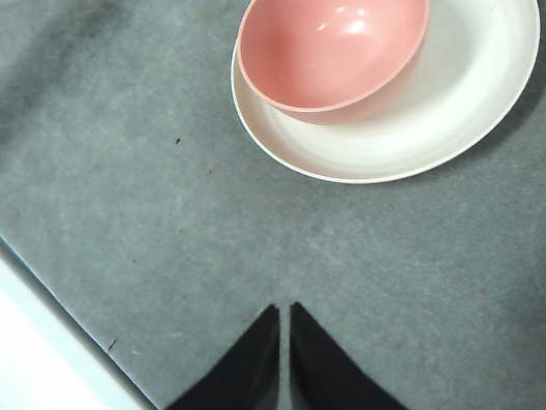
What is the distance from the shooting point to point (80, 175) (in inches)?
15.59

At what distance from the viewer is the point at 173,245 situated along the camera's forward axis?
1.124 ft

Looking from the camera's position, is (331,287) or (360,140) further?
(360,140)

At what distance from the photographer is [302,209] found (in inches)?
12.48

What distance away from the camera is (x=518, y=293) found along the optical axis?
255 mm

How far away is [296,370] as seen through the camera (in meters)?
0.106

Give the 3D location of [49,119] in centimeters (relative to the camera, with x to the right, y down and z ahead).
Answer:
(-20.4, -7.8, 43.1)

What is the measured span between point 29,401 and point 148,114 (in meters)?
0.235

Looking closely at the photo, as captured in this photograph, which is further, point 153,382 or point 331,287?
point 153,382

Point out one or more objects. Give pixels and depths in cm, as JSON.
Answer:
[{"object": "red bowl", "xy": [333, 34], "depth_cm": 33.7}, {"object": "white plate", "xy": [460, 96], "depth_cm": 30.1}]

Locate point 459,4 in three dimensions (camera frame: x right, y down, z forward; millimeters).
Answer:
(128, -138, 320)

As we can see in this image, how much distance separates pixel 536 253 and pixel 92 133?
0.348m

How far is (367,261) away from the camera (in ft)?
0.952

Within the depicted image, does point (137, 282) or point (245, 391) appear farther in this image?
point (137, 282)

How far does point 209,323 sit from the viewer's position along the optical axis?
1.026 ft

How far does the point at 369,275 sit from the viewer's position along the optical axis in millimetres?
287

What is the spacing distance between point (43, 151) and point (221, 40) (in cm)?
18.6
